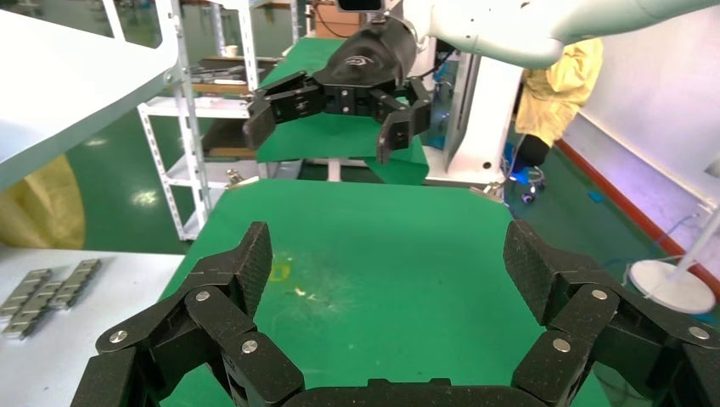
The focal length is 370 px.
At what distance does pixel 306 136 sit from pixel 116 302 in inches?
33.35

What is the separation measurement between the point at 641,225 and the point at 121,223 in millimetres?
2850

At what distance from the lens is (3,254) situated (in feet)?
2.227

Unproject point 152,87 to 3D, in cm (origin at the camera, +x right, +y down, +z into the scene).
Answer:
(-26.4, -15.3, 46.4)

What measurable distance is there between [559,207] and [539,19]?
82.78 inches

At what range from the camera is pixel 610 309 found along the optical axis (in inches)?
3.82

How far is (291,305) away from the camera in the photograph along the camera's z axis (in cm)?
51.5

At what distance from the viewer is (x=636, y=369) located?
98 millimetres

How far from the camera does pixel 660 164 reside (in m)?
2.054

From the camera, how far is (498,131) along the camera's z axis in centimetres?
177.0

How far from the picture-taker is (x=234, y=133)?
174.3cm

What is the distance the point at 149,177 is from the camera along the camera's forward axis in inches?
84.56

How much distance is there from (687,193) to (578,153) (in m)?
0.918

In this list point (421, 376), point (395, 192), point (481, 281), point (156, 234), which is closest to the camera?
point (421, 376)

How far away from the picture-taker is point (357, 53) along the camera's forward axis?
326 millimetres

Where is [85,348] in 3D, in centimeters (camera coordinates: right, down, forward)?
(-40.2, 20.6, 53.4)

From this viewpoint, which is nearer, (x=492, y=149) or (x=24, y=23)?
(x=24, y=23)

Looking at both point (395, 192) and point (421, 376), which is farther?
point (395, 192)

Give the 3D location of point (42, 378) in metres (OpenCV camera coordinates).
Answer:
(-0.432, 0.231, 0.497)

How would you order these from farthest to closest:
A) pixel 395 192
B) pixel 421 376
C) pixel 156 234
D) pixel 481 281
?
pixel 156 234 → pixel 395 192 → pixel 481 281 → pixel 421 376

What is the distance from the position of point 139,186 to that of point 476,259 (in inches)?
81.29

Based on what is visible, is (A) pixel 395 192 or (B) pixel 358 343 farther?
(A) pixel 395 192

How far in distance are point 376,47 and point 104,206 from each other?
6.849ft
